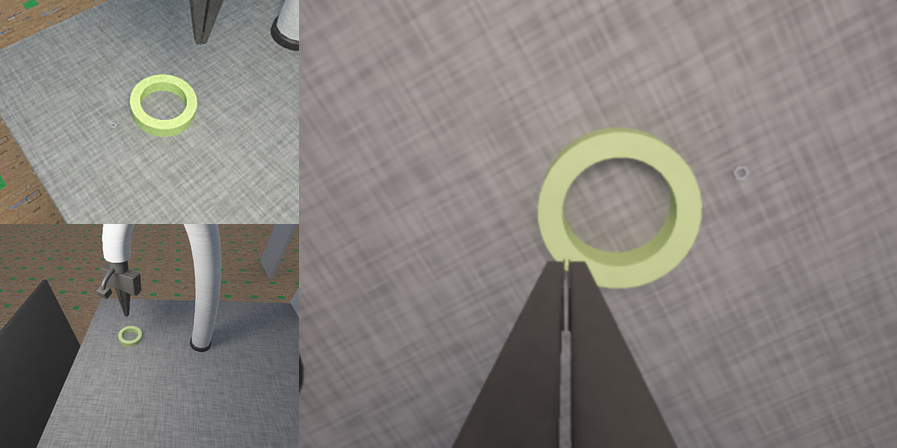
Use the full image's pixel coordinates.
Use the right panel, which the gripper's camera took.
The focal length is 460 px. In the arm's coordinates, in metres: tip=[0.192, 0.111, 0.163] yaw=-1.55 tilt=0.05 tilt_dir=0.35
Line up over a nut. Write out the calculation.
Nut: at (745, 172)
Spot straight below the gripper: (570, 170)
Gap right in the picture ≈ 0.121 m
Gap up in the picture ≈ -0.006 m
Picture right, in the arm's axes = (cos(yaw), sin(yaw)) = (cos(-1.55), sin(-1.55)) = (0.021, -1.000)
Picture up, in the arm's axes = (-sin(yaw), cos(yaw)) = (1.000, 0.021)
Move = gap right · picture right + gap up · picture up = 0.121 · (0.021, -1.000) + (-0.006) · (1.000, 0.021) = (-0.003, -0.121) m
Target = tip + move = (0.192, 0.111) + (-0.003, -0.121) = (0.189, -0.010) m
Distance to move = √((-0.003)² + (-0.121)²) = 0.121 m
Lined up to begin with (within 0.02 m)? 0.121 ≥ 0.02, so no
